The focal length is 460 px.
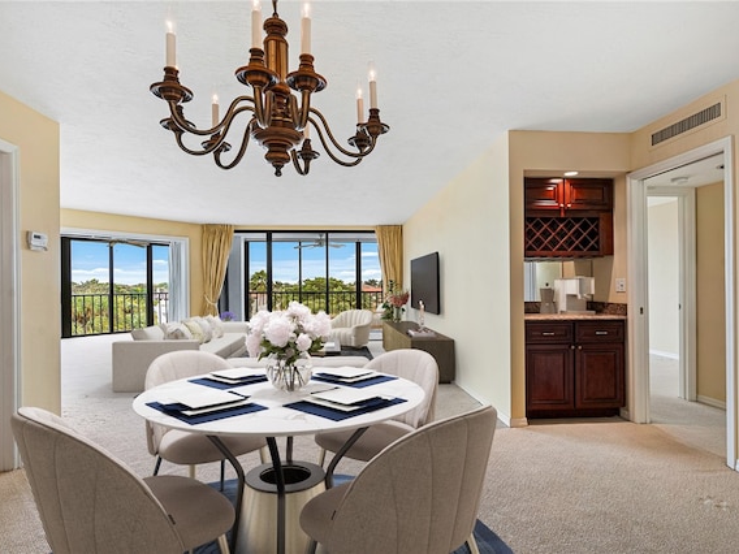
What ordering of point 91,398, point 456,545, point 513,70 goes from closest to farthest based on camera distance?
point 456,545
point 513,70
point 91,398

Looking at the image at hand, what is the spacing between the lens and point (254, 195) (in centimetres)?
614

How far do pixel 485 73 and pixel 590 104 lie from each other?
100 cm

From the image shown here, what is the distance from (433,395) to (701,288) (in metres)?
3.62

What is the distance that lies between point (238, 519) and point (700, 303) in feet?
14.9

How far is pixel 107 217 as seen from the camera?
7.52 meters

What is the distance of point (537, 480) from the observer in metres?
2.68

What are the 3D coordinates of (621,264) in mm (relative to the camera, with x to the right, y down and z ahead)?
(2165, -107, 3962)

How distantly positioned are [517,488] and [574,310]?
2199mm

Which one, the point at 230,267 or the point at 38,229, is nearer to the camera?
the point at 38,229

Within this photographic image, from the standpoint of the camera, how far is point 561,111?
3.29 m

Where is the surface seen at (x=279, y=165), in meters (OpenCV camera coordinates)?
(-0.34, -0.42, 1.72)

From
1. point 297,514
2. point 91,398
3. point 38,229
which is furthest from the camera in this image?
point 91,398

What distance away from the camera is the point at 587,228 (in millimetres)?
4162

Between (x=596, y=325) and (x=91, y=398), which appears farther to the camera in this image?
(x=91, y=398)

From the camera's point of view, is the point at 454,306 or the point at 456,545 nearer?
the point at 456,545

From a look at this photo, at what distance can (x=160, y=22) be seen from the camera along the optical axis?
6.91 ft

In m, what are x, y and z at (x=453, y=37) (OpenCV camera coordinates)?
(0.41, -1.18, 2.26)

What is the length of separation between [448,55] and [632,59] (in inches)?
40.5

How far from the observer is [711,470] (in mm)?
2821

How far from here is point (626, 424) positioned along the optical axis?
373 centimetres

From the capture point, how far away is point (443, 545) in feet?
4.28

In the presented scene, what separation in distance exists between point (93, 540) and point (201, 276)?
819cm
